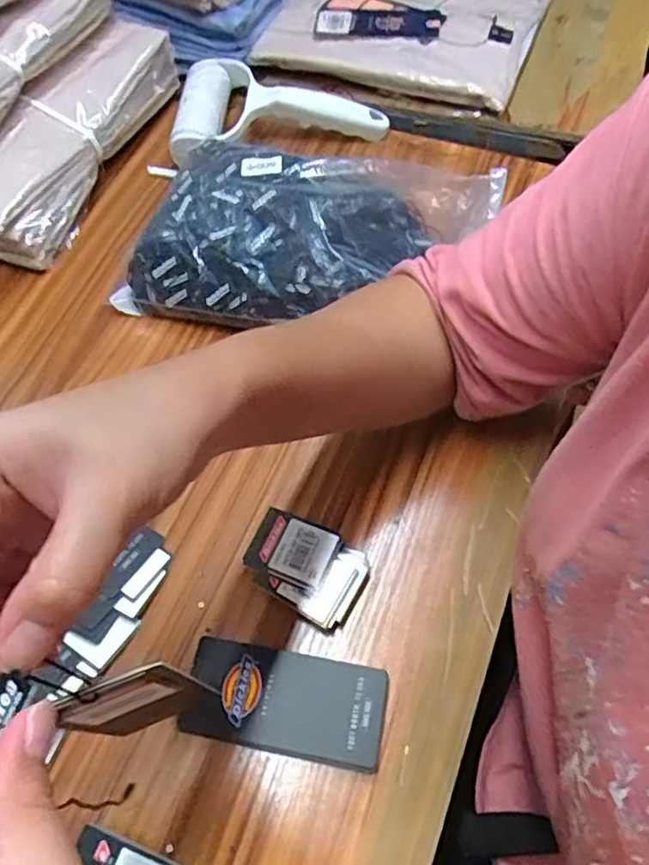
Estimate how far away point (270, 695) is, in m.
0.34
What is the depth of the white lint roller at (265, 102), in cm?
56.6
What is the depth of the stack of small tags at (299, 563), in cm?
38.6
